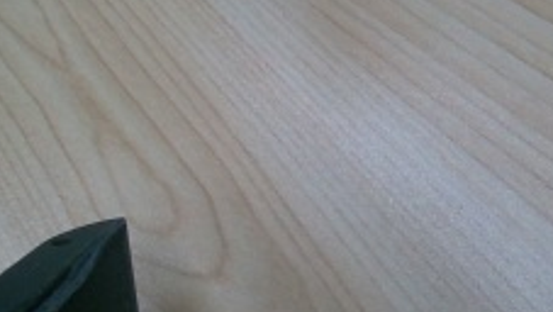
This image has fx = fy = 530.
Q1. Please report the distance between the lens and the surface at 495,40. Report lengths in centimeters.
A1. approximately 12.9 cm

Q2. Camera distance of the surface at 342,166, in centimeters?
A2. approximately 11.5 cm

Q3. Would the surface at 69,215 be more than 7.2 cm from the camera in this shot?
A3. yes

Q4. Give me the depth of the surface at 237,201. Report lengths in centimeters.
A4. approximately 11.3 cm

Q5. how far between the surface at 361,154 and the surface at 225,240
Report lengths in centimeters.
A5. approximately 3.5 cm

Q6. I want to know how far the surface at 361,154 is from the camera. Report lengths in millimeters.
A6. approximately 116 mm

